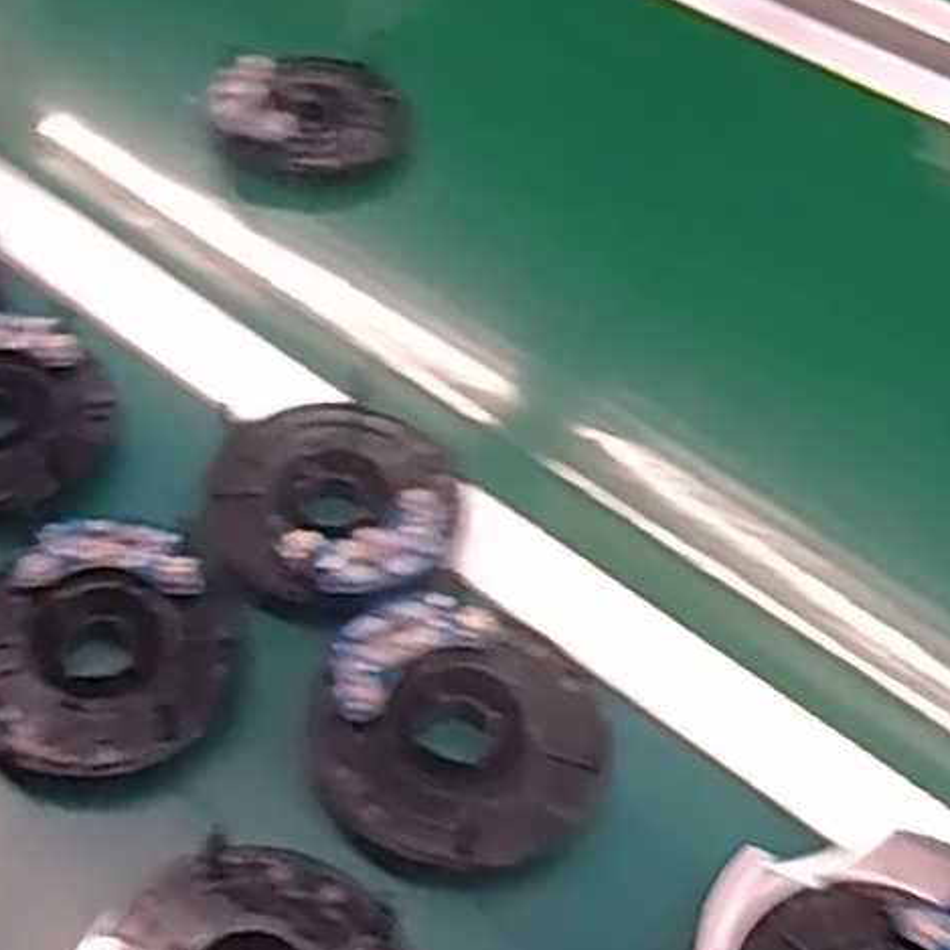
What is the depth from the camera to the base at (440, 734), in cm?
46.4
